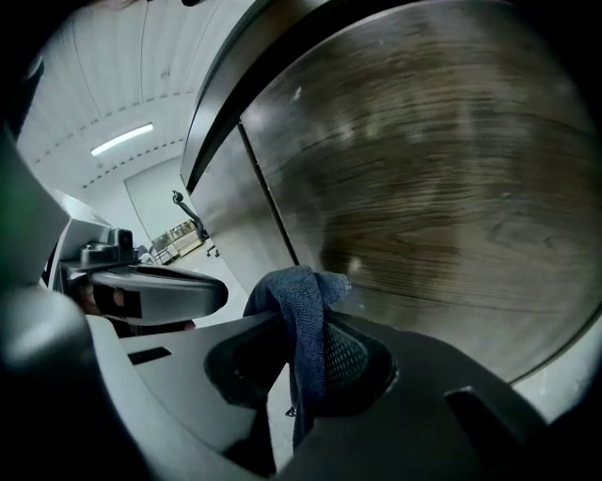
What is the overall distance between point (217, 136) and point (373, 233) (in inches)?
8.68

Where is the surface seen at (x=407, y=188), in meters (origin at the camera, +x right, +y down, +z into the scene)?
(0.061, -0.030, 0.069)

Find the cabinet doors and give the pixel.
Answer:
(452, 189)

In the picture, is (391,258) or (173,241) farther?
(173,241)

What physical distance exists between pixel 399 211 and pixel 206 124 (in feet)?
0.797

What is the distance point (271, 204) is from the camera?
154mm

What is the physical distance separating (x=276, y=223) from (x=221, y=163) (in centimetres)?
12.0

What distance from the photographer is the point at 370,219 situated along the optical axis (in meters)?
0.094

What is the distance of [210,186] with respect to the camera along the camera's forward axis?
0.747 feet

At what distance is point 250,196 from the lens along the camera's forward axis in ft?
0.549

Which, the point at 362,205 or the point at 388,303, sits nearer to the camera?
the point at 362,205

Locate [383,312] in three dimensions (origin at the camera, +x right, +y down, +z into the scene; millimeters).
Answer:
(88, 78, 132)

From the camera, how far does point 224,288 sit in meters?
0.108

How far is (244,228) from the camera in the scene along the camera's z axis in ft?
0.742

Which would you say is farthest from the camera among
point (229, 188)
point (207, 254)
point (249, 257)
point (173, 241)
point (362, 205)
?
point (173, 241)

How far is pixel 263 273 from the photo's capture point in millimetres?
279

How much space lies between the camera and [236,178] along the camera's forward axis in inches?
6.55

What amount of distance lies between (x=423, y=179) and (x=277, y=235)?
154 millimetres
